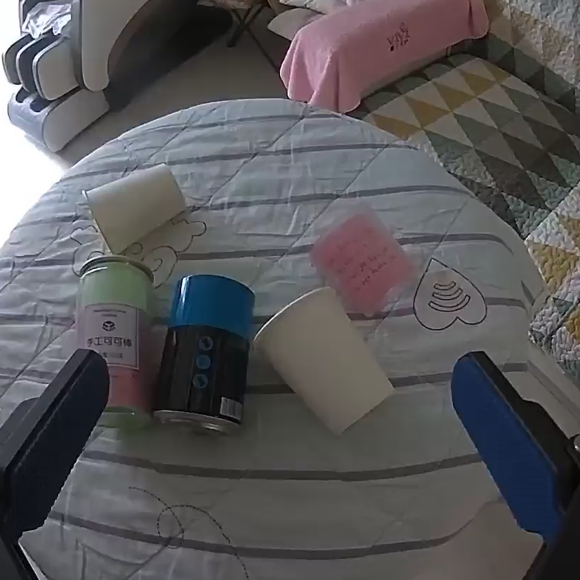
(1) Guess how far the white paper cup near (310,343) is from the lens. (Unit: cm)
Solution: 28.4
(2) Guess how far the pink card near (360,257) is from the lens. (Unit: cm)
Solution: 32.4
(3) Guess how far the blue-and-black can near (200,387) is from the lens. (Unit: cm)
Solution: 27.7
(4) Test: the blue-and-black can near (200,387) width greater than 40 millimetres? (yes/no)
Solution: yes
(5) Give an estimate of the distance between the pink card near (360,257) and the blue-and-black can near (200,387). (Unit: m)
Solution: 0.151
